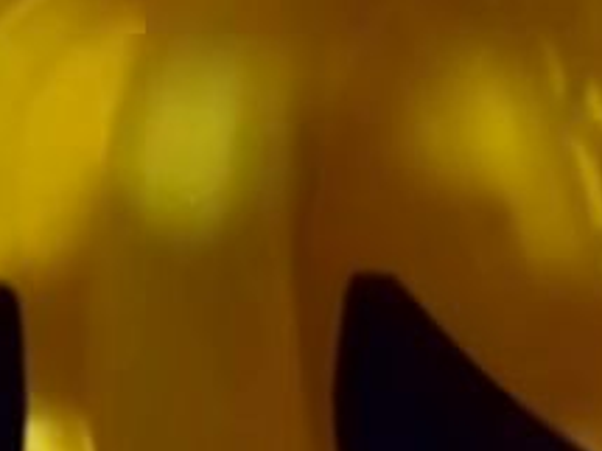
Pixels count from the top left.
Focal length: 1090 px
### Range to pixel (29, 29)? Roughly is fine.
21 centimetres

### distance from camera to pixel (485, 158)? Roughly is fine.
21 centimetres

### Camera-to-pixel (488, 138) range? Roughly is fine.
21 centimetres

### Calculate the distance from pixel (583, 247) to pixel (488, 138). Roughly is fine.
3 centimetres

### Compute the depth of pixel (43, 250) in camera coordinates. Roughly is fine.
22 centimetres

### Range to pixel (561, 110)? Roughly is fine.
20 centimetres

